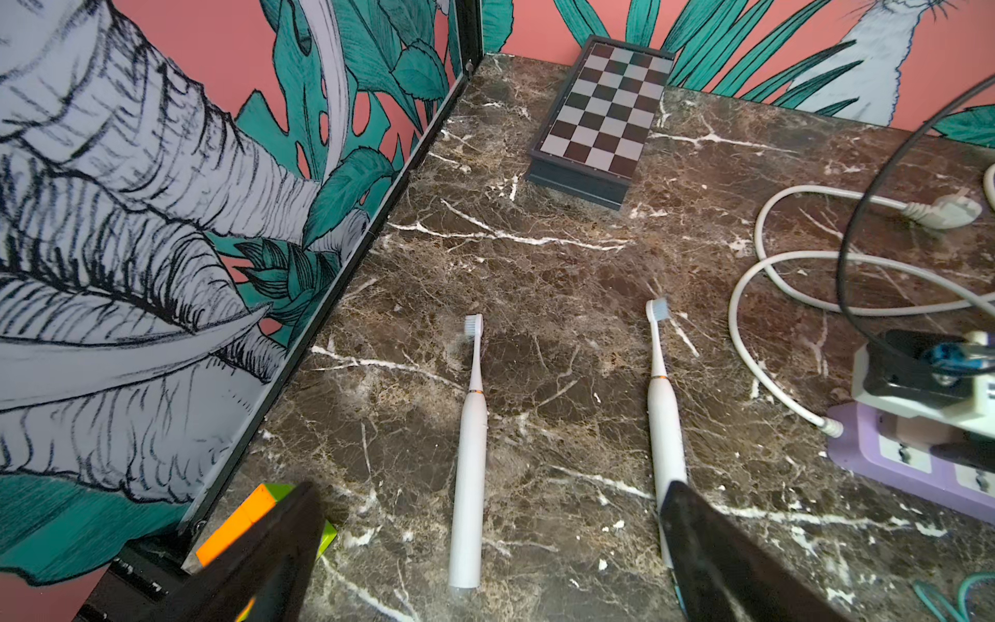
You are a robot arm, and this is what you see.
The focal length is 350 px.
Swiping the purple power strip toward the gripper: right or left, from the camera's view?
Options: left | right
left
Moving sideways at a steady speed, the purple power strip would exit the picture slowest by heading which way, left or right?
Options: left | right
left
